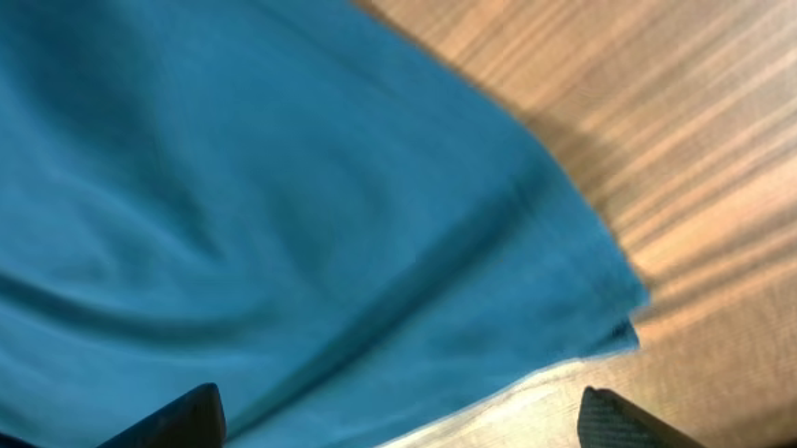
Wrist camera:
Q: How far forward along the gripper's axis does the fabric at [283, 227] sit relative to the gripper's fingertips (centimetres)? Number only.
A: 12.0
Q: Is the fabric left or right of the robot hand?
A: left
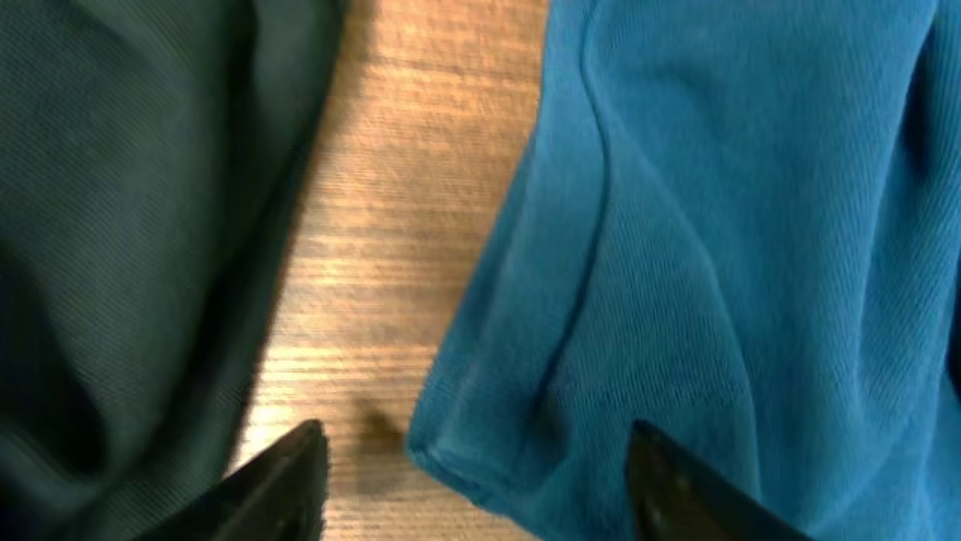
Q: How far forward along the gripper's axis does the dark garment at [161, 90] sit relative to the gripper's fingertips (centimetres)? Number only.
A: 1.7
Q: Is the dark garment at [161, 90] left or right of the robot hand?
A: left
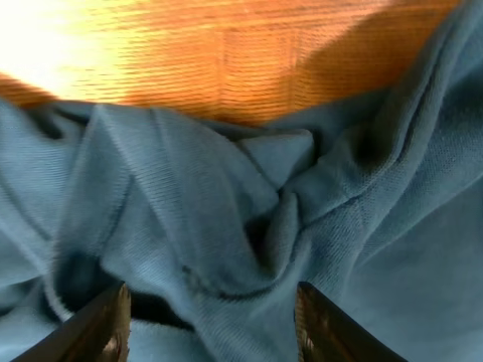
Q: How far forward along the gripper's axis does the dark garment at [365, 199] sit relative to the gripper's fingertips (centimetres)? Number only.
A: 5.6
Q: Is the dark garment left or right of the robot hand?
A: right
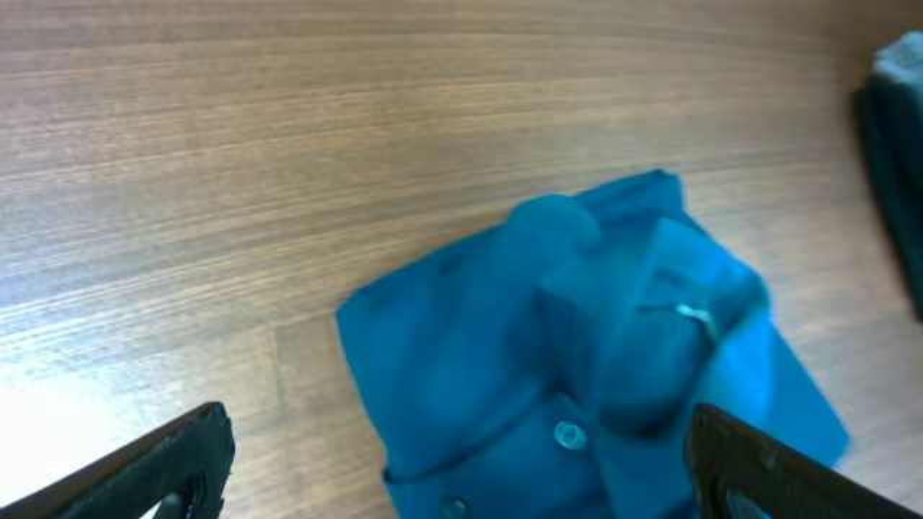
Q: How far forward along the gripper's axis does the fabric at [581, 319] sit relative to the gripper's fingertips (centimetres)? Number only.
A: 11.9
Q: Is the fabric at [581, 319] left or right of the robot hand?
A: right
